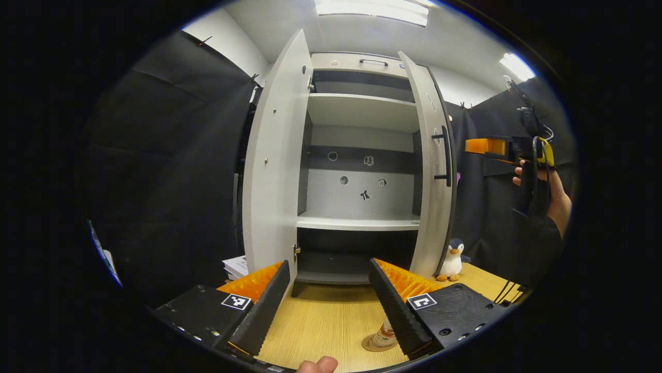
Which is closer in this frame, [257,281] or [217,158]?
[257,281]

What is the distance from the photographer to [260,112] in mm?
192

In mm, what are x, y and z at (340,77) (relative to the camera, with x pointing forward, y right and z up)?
(503, 40, 486)

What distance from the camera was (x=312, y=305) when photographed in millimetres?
414

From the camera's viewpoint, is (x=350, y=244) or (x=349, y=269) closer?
(x=349, y=269)

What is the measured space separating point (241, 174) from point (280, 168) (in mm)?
828

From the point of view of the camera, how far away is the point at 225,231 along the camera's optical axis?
80.8cm

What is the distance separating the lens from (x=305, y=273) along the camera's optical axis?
456 mm

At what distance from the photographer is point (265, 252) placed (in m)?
0.22

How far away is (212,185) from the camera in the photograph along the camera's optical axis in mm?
726

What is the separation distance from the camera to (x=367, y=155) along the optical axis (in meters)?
0.69

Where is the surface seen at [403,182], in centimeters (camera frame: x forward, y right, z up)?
(68.3, 32.6, 3.5)

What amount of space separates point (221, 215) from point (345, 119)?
0.86 meters

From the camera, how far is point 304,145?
530 mm

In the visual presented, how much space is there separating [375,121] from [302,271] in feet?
2.25

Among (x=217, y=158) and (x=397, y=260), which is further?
(x=217, y=158)

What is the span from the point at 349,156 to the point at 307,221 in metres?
0.38
